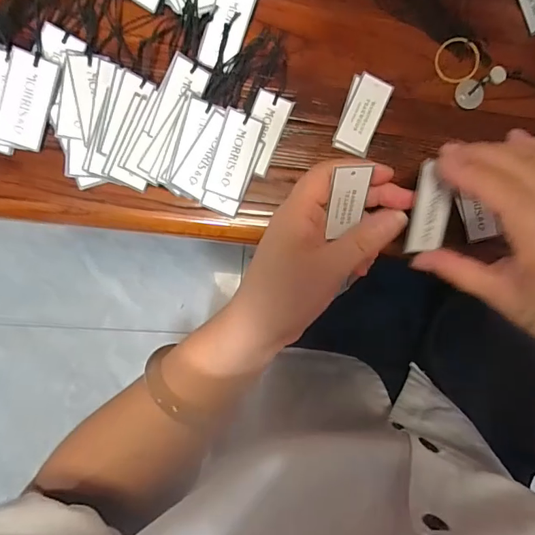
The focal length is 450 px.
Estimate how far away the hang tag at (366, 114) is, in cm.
33.3
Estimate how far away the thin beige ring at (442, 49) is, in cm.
34.3
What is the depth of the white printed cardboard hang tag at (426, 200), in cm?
27.7
